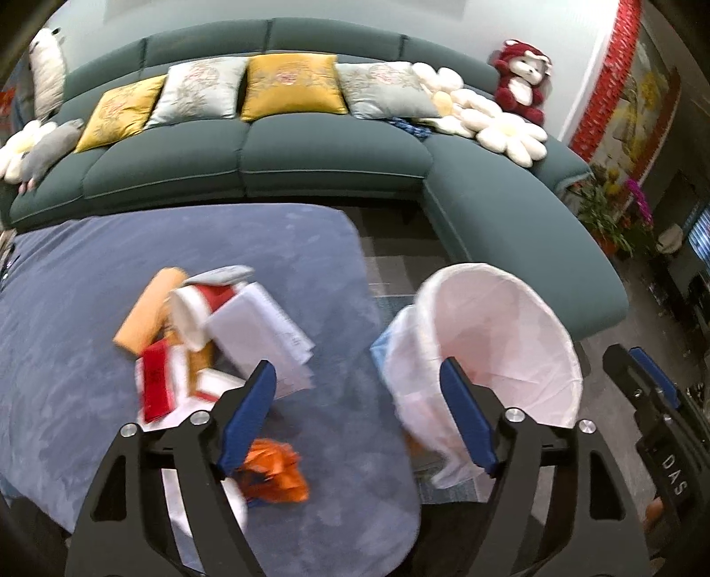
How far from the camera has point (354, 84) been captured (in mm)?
963

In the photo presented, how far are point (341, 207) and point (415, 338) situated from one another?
1.092 m

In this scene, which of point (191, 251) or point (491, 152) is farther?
point (491, 152)

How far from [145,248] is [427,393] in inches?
18.88

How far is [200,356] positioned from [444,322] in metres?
0.346

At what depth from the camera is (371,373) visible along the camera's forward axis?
1.032ft

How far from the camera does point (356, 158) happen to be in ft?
2.864

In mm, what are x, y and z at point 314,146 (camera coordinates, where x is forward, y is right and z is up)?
(834, -141, 478)

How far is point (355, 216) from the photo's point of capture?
1216 mm

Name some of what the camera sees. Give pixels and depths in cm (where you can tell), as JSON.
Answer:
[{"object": "blue-grey ottoman", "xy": [89, 275]}, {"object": "orange wrapper", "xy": [275, 471], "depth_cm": 17.7}]

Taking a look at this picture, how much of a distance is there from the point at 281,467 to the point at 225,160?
0.904m

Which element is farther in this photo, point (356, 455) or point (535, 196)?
point (535, 196)

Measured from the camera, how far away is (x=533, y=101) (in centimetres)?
121.8

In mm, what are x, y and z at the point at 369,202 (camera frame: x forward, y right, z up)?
(1288, 65, 414)

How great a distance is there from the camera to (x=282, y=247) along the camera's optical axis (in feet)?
1.380

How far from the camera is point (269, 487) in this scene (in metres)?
0.192

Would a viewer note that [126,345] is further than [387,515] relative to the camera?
Yes

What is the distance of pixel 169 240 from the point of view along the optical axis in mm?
388
